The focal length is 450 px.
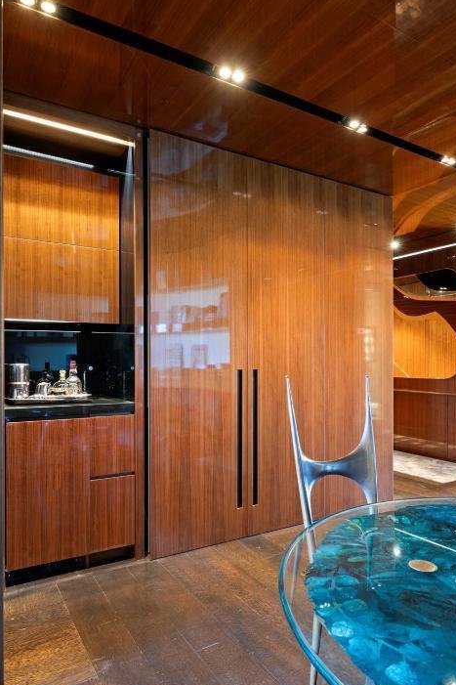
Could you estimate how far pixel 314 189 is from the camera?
147 inches

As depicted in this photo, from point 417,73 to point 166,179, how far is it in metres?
1.61

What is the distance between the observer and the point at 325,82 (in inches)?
101

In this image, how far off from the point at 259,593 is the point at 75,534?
1.15m

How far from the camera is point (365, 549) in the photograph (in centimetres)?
133

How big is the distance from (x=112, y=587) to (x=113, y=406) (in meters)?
1.06

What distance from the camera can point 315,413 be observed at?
366cm

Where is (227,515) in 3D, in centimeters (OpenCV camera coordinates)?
(-1, 125, 320)

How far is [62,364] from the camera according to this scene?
3.38 metres

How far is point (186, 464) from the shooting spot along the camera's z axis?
3057mm

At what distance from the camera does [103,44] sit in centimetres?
221

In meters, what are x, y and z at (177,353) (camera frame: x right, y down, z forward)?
(-0.35, 0.08, 3.05)

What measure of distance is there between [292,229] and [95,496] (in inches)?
95.9

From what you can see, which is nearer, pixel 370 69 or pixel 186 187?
pixel 370 69

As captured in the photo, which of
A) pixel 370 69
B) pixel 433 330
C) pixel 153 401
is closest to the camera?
pixel 370 69

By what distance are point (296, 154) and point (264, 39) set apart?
4.00ft

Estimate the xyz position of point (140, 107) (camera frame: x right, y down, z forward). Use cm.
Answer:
(-53, -142, 277)

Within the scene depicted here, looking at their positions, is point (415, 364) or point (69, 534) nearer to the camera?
point (69, 534)

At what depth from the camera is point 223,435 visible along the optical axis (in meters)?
3.22

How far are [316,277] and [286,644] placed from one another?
260 cm

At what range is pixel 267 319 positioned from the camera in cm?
344

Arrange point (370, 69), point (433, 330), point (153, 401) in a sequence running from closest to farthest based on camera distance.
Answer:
point (370, 69), point (153, 401), point (433, 330)

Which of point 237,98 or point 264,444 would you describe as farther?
point 264,444
